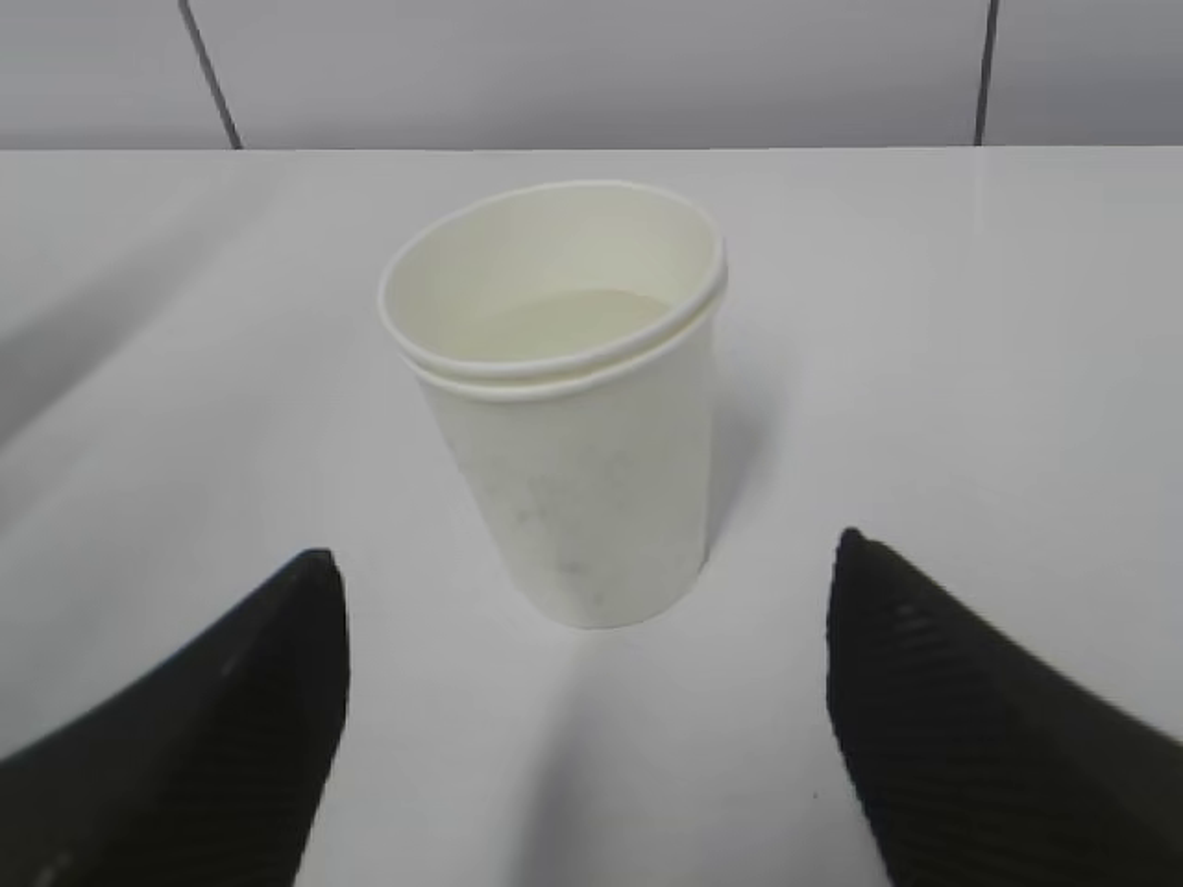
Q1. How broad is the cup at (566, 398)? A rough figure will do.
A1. Approximately 6 centimeters.

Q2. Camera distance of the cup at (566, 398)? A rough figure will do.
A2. Approximately 17 centimeters.

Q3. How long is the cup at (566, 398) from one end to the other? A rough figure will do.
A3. Approximately 10 centimeters.

